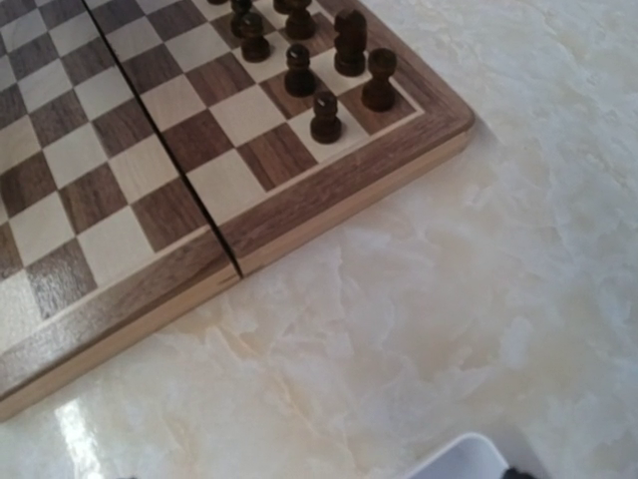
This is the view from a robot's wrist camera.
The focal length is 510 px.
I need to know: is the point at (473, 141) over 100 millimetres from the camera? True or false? true
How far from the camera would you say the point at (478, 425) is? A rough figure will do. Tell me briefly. About 214 millimetres from the camera.
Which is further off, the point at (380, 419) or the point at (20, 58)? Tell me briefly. The point at (20, 58) sits farther back.
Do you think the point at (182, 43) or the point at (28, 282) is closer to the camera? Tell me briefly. That's the point at (28, 282).
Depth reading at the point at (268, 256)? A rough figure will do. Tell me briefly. Estimated at 239 millimetres.
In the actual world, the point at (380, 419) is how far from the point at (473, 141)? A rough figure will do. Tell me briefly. Around 159 millimetres.
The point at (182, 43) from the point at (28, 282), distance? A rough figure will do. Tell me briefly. Looks like 158 millimetres.
